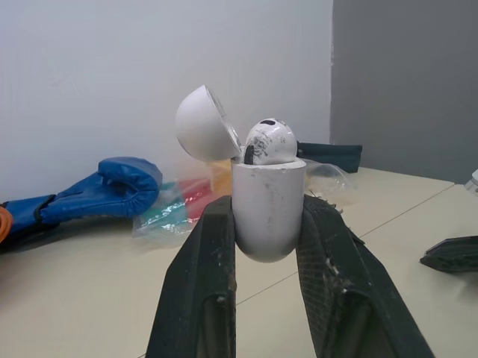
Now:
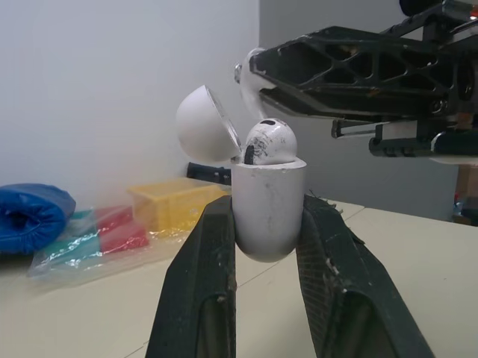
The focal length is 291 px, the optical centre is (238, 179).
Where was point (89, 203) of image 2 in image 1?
[175, 175]
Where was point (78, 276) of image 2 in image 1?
[174, 239]
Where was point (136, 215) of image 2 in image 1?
[216, 186]
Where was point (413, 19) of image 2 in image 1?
moved
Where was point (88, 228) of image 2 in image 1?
[175, 198]
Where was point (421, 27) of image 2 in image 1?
moved
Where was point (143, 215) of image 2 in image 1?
[225, 186]
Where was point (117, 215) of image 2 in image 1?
[201, 186]
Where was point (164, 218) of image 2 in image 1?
hidden
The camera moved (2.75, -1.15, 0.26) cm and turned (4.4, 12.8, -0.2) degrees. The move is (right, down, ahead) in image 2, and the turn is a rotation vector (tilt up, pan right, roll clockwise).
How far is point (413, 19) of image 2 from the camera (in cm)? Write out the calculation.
In image 1: it moved, so can't triangulate
Estimated depth ≈ 11.1 cm
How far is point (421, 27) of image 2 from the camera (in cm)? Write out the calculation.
In image 1: it moved, so can't triangulate
Estimated depth ≈ 11.2 cm
